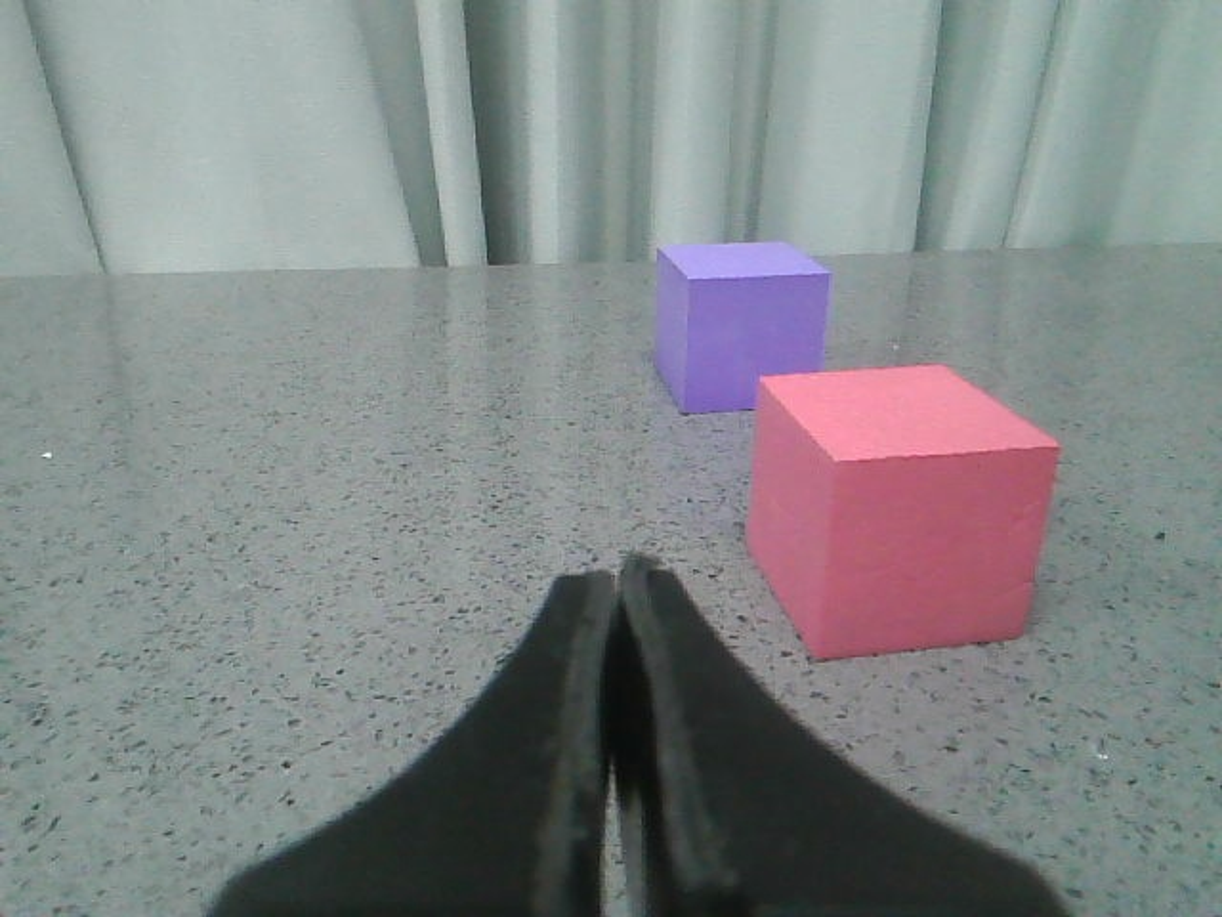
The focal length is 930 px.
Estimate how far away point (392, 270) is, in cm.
62.5
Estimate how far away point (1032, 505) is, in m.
0.241
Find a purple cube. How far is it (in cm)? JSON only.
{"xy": [745, 304], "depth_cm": 38.6}
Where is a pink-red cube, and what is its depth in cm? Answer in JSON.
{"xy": [902, 488], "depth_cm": 23.2}
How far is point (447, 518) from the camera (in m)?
0.318
